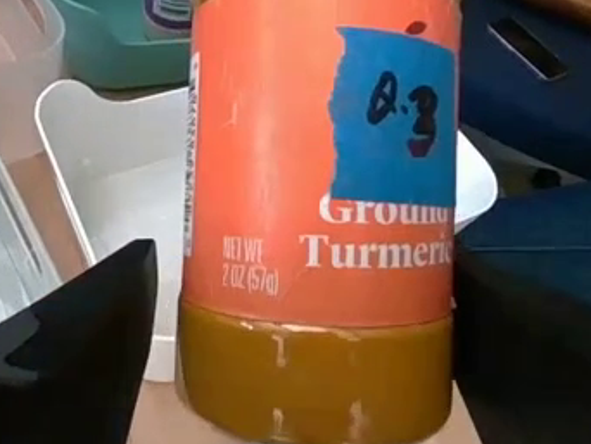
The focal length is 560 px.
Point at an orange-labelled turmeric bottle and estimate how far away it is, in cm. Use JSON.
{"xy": [317, 327], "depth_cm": 8.0}
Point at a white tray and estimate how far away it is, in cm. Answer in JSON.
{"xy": [116, 159], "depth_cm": 32.1}
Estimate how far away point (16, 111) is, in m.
0.30
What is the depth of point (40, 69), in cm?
28.3
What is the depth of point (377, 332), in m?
0.08
